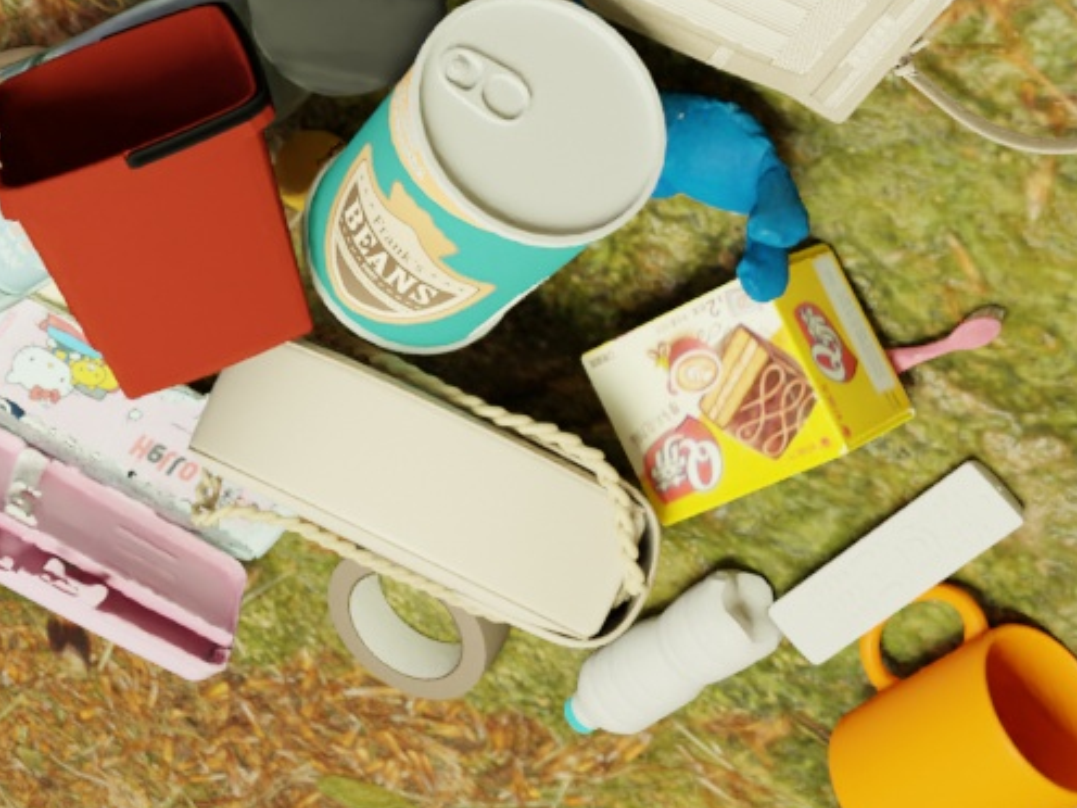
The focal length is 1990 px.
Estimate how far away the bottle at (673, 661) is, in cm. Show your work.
Edges: (567, 719), (773, 593)
Actual span: about 11.7 cm
Span in pixels = sqrt((773 - 567)^2 + (719 - 593)^2) = 241 px
Depth = focal length * actual span / span in pixels = 1990 * 11.7 / 241 = 96.6 cm
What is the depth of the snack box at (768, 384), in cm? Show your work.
Edges: (621, 447), (871, 322)
Actual span: about 11.9 cm
Span in pixels = sqrt((871 - 621)^2 + (447 - 322)^2) = 280 px
Depth = focal length * actual span / span in pixels = 1990 * 11.9 / 280 = 84.6 cm
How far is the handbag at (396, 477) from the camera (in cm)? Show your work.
Edges: (207, 394), (650, 576)
Actual span: about 21.5 cm
Span in pixels = sqrt((650 - 207)^2 + (576 - 394)^2) = 479 px
Depth = focal length * actual span / span in pixels = 1990 * 21.5 / 479 = 89.3 cm
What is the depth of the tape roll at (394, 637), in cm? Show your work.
Edges: (328, 588), (495, 660)
Actual span: about 9.5 cm
Span in pixels = sqrt((495 - 328)^2 + (660 - 588)^2) = 182 px
Depth = focal length * actual span / span in pixels = 1990 * 9.5 / 182 = 103.9 cm
